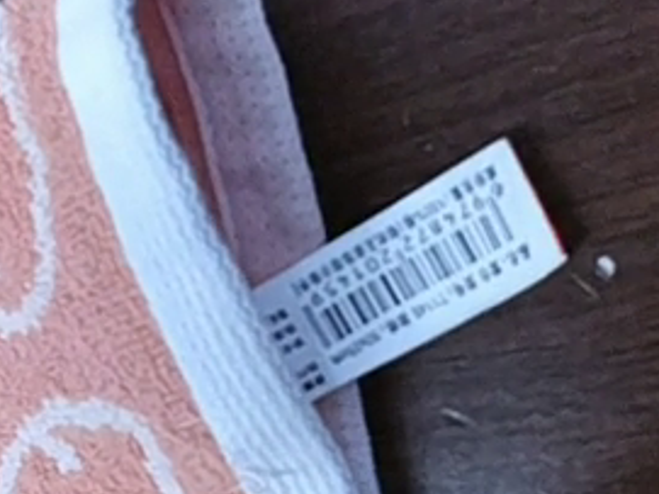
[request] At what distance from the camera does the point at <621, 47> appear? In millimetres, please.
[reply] 86 millimeters
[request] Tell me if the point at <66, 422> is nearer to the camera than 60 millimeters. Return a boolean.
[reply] false
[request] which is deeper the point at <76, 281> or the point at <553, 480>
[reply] the point at <76, 281>
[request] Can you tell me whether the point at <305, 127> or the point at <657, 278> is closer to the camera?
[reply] the point at <657, 278>
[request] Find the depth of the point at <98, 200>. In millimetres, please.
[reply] 103 millimeters
